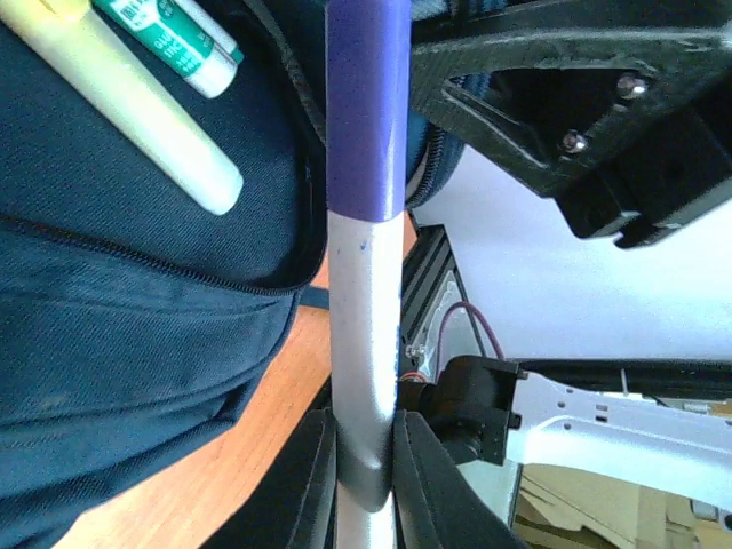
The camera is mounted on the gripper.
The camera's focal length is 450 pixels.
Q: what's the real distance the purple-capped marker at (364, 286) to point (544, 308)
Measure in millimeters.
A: Approx. 679 millimeters
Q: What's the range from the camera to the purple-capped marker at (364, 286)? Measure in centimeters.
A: Approx. 7.4 centimeters
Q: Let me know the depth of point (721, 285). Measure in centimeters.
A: Approx. 55.4 centimeters
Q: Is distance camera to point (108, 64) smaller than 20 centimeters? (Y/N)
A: Y
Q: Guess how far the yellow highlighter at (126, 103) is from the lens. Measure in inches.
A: Approx. 5.6 inches
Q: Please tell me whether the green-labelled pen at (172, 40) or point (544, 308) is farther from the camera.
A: Point (544, 308)
